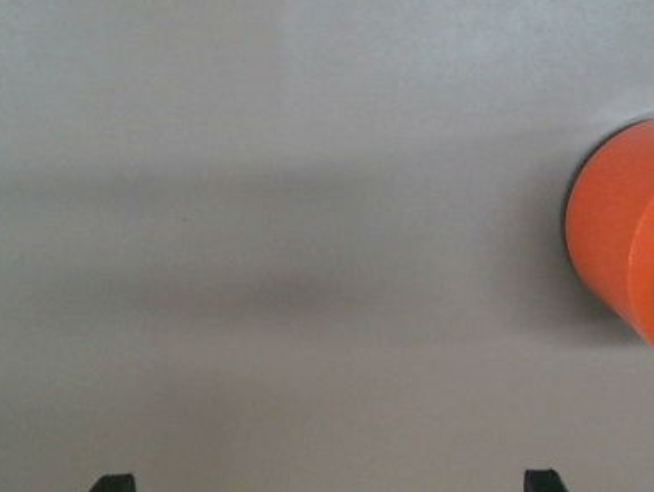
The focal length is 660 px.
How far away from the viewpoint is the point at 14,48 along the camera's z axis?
60.1cm

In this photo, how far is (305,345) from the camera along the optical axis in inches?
25.28

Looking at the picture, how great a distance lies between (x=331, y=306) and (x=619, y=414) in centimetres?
30.4

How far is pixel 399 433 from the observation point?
655 millimetres

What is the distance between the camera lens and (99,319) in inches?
25.88

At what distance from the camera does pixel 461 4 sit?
1.812ft

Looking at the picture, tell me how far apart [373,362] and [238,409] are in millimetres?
146

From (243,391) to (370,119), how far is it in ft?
0.965

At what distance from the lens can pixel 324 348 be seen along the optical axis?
0.641m

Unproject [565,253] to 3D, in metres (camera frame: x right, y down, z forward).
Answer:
(0.221, 0.007, 0.594)

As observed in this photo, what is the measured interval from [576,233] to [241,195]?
0.301 metres

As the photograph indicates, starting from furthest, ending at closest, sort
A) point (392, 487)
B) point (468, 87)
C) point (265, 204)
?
point (392, 487) → point (265, 204) → point (468, 87)

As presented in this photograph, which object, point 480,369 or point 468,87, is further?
point 480,369

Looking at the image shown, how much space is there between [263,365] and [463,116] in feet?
1.002

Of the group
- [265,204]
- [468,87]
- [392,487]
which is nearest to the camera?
[468,87]

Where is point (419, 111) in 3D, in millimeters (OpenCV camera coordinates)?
(83, -120, 577)

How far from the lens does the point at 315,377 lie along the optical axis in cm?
64.9

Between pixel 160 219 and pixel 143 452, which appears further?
pixel 143 452

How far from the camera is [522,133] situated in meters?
0.572

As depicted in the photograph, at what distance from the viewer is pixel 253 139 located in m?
0.599

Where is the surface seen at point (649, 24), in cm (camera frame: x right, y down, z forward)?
(27.7, -19.0, 53.9)

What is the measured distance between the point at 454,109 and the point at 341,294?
20.1cm

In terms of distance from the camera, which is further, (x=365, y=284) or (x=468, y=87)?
(x=365, y=284)
